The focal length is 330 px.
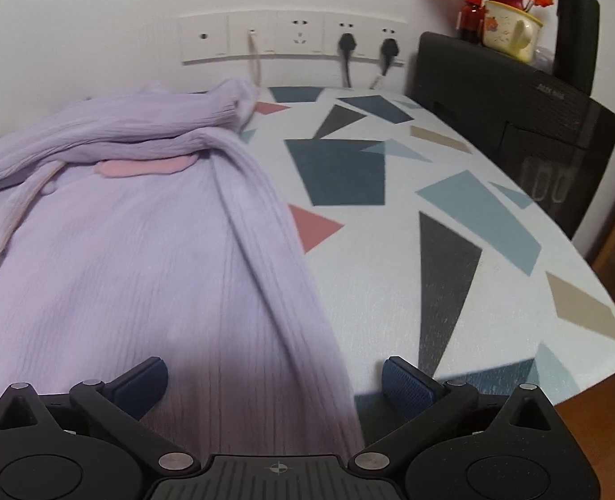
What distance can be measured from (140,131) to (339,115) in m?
0.270

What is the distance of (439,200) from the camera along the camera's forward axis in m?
0.282

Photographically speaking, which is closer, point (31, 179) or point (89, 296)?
point (89, 296)

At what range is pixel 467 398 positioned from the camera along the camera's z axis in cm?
7.8

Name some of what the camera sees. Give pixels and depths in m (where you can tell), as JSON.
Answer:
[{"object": "dark bottle", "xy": [576, 31]}, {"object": "black box", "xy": [513, 120], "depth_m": 0.360}, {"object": "bench", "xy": [446, 250], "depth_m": 0.229}, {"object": "cream mug", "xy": [509, 28]}]

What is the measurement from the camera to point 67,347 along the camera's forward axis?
0.452ft

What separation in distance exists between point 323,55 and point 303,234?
1.571ft

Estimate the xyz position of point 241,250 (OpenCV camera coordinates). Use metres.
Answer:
(-0.040, 0.000, 0.201)

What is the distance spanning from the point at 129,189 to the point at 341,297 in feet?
0.643

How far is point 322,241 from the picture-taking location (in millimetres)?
226

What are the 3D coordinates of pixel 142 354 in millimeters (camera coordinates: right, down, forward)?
(-80, 50, 143)

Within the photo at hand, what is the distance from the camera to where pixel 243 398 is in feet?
0.444

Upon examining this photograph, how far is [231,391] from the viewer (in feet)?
0.449

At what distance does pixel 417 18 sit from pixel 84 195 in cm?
64.6

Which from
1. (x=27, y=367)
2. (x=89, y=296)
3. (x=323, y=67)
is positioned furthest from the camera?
(x=323, y=67)

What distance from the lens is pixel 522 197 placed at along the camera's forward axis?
315 mm

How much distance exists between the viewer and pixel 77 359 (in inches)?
5.27

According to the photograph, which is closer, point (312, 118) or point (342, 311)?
point (342, 311)
